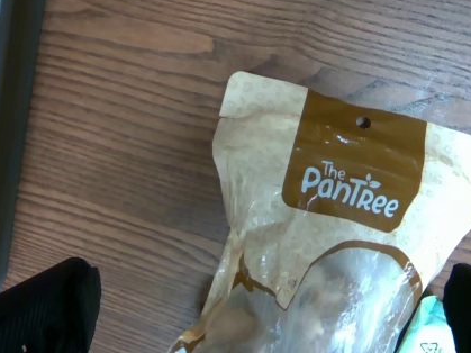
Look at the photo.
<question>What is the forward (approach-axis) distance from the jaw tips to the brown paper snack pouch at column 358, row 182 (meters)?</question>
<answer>Around 0.088 m</answer>
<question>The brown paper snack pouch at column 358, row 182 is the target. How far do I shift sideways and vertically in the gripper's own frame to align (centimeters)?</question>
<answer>Right by 4.6 cm, down by 2.3 cm</answer>
